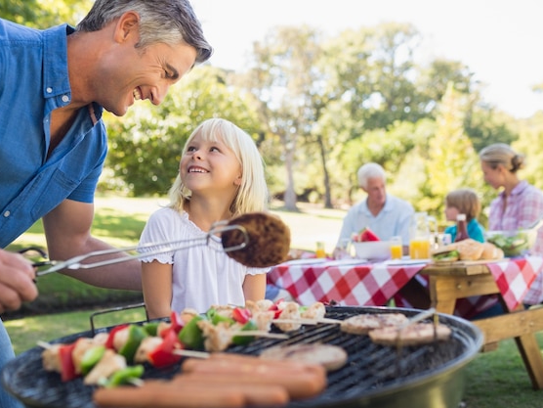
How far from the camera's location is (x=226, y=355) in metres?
1.46

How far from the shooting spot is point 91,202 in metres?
2.71

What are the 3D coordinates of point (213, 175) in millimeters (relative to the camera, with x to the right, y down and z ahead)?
(-275, -134, 2839)

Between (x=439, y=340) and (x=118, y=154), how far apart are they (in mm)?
16518

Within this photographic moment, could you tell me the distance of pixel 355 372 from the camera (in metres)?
1.60

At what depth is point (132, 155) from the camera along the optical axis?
56.9 feet

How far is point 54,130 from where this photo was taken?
235 cm

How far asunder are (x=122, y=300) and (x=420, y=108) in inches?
1365

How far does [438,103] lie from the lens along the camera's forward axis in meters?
41.3

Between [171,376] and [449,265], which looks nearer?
[171,376]

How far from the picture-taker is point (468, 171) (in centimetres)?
2189

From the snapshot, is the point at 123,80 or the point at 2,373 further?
the point at 123,80

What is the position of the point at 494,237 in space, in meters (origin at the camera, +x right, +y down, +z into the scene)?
(1.97, 0.29, 5.34)

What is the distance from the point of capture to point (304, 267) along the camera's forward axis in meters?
4.93

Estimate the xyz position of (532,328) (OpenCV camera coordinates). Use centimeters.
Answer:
(216, 102, 500)

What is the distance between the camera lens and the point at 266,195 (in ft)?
10.3

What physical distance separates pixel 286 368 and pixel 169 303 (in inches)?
63.5

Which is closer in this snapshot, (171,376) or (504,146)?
(171,376)

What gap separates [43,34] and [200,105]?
1709 cm

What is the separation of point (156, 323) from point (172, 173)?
15.6 m

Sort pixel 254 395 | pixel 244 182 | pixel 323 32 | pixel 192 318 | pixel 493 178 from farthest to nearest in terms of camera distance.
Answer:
1. pixel 323 32
2. pixel 493 178
3. pixel 244 182
4. pixel 192 318
5. pixel 254 395

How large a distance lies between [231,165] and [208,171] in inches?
5.1

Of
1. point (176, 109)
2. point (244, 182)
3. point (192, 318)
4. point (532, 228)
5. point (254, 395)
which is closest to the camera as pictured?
point (254, 395)
